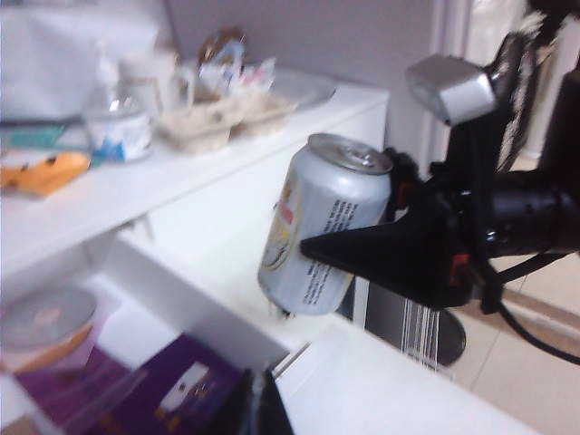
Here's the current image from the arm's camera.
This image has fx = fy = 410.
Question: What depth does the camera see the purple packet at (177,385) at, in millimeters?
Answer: 417 millimeters

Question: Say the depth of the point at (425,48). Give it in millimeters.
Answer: 796 millimeters

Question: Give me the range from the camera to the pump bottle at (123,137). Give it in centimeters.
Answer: 55 centimeters

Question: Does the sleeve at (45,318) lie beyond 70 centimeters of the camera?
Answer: no

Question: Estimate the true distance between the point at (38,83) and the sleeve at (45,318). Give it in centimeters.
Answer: 37 centimeters

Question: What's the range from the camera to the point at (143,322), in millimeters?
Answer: 527 millimeters

